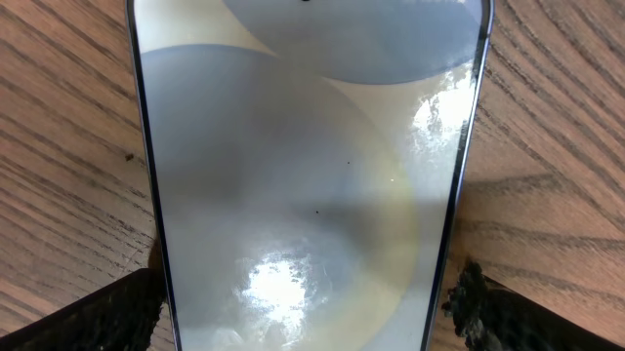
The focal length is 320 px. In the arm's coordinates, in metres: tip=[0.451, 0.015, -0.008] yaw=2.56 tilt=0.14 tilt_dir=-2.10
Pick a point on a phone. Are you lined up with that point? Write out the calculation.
Phone: pixel (307, 94)
Going straight down, the gripper lands at: (310, 288)
Offset right in the image ≈ -0.001 m
Offset up in the image ≈ 0.057 m
Image right, in the arm's axes = (cos(yaw), sin(yaw)) = (cos(2.56), sin(2.56)) = (-0.836, 0.549)
Image up, in the arm's axes = (-sin(yaw), cos(yaw)) = (-0.549, -0.836)
Move = offset right × image right + offset up × image up = -0.001 × (-0.836, 0.549) + 0.057 × (-0.549, -0.836) = (-0.030, -0.048) m
New position = tip + move = (0.451, 0.015) + (-0.030, -0.048) = (0.421, -0.033) m
Distance to move = √((-0.030)² + (-0.048)²) = 0.057 m
Lined up (within 0.02 m)? 0.057 ≥ 0.02, so no
